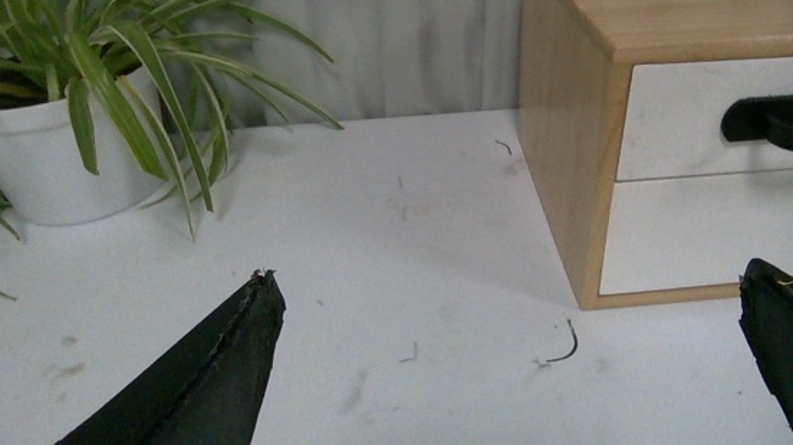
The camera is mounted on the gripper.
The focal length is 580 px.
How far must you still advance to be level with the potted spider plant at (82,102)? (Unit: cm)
30.0
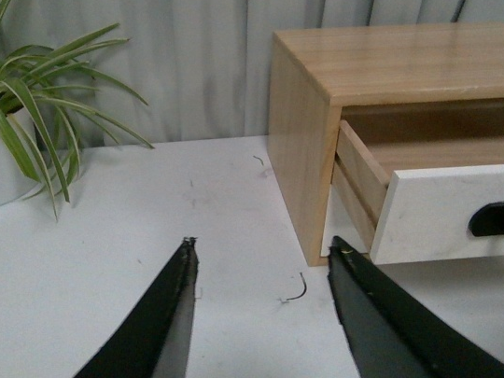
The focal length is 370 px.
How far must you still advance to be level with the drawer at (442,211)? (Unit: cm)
11.8
